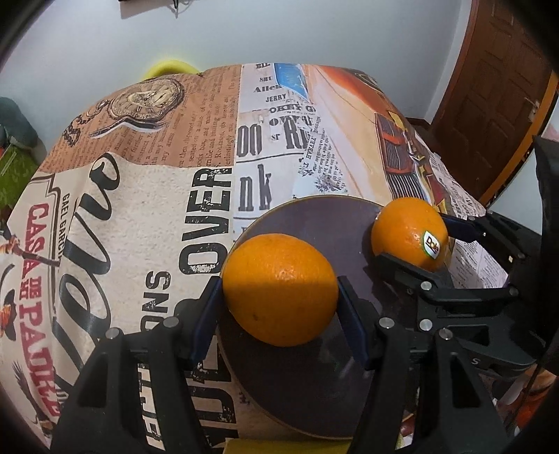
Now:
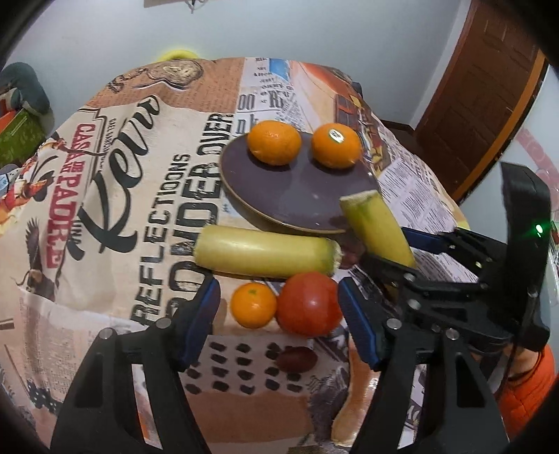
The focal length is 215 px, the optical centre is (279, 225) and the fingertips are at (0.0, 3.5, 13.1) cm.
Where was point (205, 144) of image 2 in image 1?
[192, 246]
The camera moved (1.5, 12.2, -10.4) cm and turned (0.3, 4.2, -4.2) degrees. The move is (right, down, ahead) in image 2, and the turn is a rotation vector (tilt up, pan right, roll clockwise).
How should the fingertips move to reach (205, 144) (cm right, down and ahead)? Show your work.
Match in image 1: (192, 246)
Lens distortion: too large to triangulate
Depth by eye ≈ 26.4 cm
Right of the camera ≈ -9.9 cm
Down from the camera ≈ -10.8 cm
Offset = (right, down, depth) - fingertips = (-9.9, -10.8, 26.4) - (0.0, 3.5, 13.1) = (-9.9, -14.3, 13.3) cm
Between the fingers? no
